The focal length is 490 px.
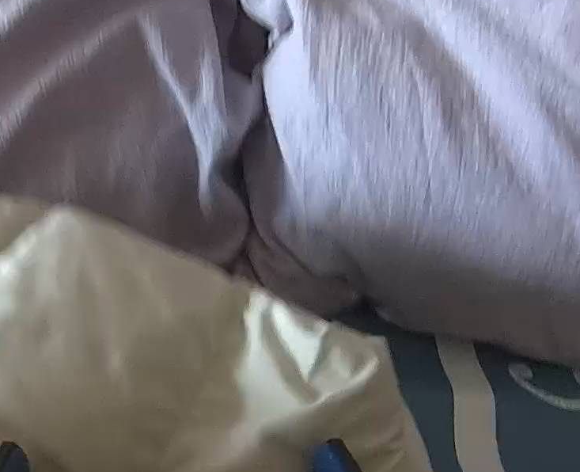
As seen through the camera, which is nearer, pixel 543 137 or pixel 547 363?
pixel 543 137

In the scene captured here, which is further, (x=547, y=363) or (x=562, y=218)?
(x=547, y=363)

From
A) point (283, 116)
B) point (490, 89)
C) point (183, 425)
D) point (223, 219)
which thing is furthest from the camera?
point (223, 219)

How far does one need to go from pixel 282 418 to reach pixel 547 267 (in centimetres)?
23.5

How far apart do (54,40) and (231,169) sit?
0.145 metres

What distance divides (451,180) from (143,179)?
0.190 metres

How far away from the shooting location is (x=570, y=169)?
261 millimetres

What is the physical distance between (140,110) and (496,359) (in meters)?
0.287

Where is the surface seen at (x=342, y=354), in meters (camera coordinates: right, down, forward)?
(0.016, 0.034, 0.142)

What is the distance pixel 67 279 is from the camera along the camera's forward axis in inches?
6.12

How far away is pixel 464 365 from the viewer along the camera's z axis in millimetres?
296

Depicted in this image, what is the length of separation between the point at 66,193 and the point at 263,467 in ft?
0.777

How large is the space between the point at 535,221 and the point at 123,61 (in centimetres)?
26.8

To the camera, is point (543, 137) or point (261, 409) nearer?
point (261, 409)

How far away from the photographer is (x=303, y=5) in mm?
267

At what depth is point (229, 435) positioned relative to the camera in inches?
4.97

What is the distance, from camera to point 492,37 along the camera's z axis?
0.819 ft

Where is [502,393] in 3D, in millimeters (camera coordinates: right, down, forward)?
(144, 93, 288)

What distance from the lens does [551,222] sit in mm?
269

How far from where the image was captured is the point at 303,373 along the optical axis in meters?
0.139

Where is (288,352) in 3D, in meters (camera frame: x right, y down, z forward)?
(0.000, 0.035, 0.145)

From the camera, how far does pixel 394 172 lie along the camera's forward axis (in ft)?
0.907

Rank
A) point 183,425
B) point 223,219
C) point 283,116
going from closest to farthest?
point 183,425, point 283,116, point 223,219
